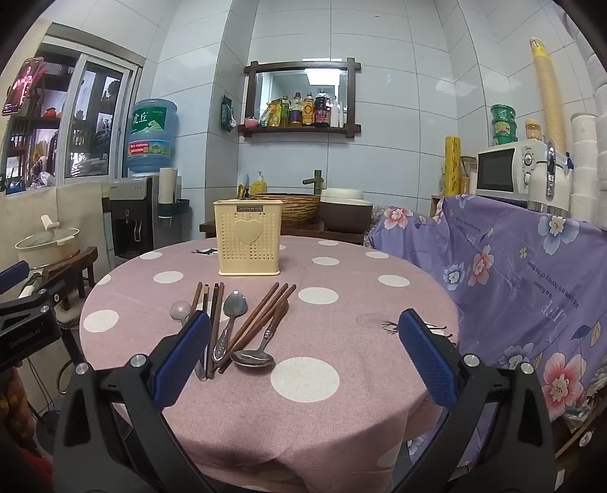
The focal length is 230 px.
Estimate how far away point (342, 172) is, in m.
1.38
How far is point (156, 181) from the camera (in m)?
0.90
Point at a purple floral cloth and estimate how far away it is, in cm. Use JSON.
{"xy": [473, 247], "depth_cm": 78.2}
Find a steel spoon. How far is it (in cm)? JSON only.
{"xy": [235, 307], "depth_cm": 33.0}
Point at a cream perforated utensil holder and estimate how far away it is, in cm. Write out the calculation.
Pixel: (247, 226)
Endpoints: (217, 237), (279, 237)
Size in pixels = 279 - 217 = 62 px
True size ≈ 13.0 cm
Distance from the camera = focal length × true size / size in pixels = 230 × 13.0 / 62 = 48.2 cm
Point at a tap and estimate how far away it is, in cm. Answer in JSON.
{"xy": [317, 180], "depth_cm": 132.4}
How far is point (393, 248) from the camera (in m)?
0.92
